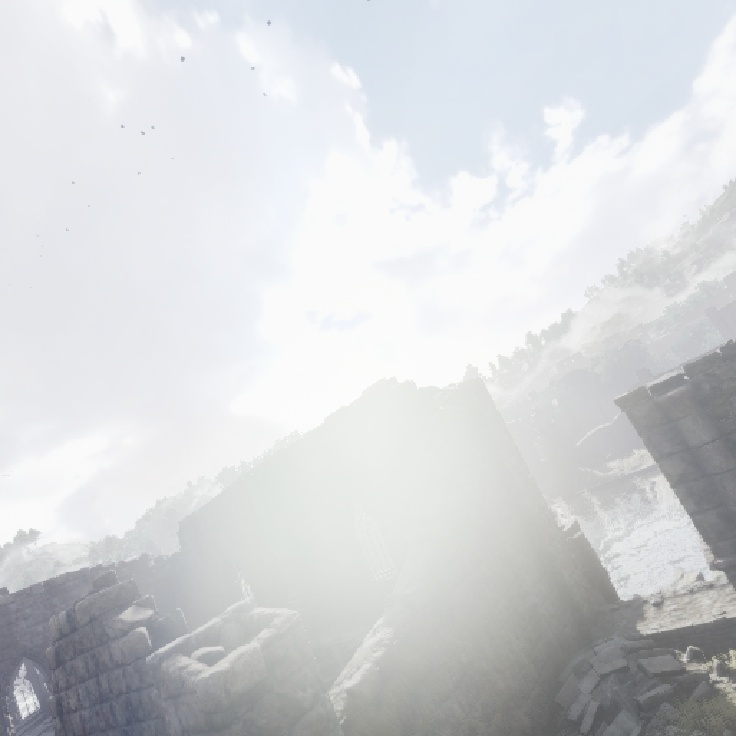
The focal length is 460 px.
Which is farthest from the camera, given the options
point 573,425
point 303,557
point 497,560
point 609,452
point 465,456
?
point 573,425

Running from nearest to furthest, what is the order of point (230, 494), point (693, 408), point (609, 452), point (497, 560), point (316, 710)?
point (316, 710) < point (693, 408) < point (497, 560) < point (230, 494) < point (609, 452)

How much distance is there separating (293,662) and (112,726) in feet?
13.4

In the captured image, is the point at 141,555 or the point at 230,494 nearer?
the point at 230,494

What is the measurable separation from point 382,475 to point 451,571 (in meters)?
6.44

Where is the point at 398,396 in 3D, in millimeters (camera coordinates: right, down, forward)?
(983, 1058, 14996)

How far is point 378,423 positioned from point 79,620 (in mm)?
9924

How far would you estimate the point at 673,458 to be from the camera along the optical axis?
955 cm

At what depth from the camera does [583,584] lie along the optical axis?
40.4ft

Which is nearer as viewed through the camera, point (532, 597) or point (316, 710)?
point (316, 710)

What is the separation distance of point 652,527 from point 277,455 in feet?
83.1

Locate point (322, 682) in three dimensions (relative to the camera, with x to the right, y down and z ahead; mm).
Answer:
(-580, 3996, 5522)

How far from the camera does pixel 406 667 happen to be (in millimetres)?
7017

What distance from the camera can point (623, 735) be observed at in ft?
24.9

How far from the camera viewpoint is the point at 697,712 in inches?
293

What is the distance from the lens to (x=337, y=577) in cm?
1683

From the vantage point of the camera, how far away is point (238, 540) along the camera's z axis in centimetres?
2018

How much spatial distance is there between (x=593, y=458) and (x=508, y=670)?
44960 millimetres

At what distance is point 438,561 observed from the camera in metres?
9.02

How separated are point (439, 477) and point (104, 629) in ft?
23.1

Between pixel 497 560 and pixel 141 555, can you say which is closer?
pixel 497 560

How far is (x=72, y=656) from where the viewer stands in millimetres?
7689

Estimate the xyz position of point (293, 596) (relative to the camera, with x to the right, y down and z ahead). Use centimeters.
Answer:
(-292, 903, 1734)
